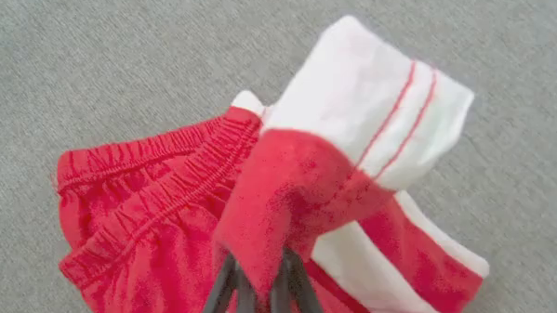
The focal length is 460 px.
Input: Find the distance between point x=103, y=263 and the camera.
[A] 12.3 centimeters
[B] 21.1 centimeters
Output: [B] 21.1 centimeters
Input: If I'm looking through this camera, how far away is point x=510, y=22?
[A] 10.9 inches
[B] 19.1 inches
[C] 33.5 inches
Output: [A] 10.9 inches
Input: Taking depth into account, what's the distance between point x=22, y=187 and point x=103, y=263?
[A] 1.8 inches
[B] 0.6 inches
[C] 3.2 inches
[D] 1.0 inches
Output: [C] 3.2 inches
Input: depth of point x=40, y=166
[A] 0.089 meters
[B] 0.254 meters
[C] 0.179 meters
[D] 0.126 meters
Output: [B] 0.254 meters
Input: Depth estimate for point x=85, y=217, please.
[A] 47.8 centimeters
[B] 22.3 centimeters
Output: [B] 22.3 centimeters
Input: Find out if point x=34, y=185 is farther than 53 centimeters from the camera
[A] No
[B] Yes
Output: [A] No
